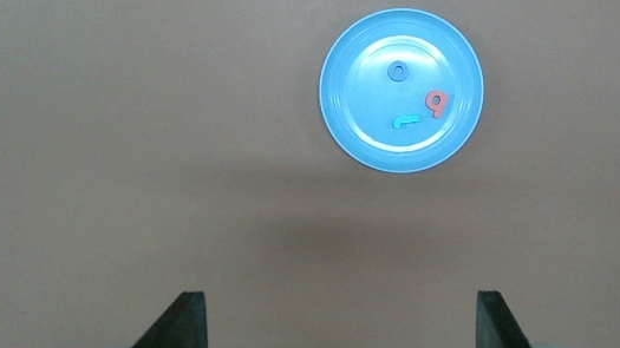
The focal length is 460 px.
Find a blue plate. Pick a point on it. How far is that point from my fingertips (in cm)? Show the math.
Where the fingertips would meet: at (343, 300), depth ≈ 16.4 cm
Blue plate: at (354, 103), depth ≈ 57.0 cm
Forward = object depth - fingertip depth = 57.0 - 16.4 = 40.6 cm
Right of the fingertips ≈ -1.1 cm
Down from the fingertips ≈ -9.3 cm
Total distance = √(forward² + right² + down²) = √(40.6² + (-1.1)² + (-9.3)²) = 41.7 cm
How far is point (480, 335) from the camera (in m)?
0.142
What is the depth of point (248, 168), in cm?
58.2
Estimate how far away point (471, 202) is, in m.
0.595
